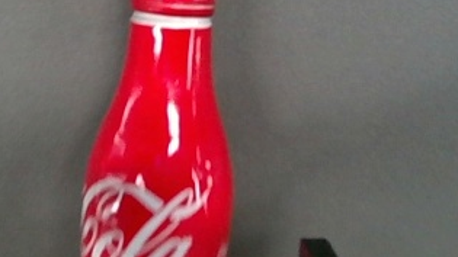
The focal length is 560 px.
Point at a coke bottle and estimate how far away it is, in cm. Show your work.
Pixel: (159, 217)
Edge pixels: (84, 178), (233, 184)
Size in pixels = √((233 − 84)² + (184 − 178)²) = 149 px
Real size ≈ 4.7 cm
Depth = focal length × real size ÷ size in pixels = 560 × 4.7 ÷ 149 = 17.7 cm
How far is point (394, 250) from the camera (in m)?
0.217
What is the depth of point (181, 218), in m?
0.165
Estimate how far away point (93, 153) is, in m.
0.182
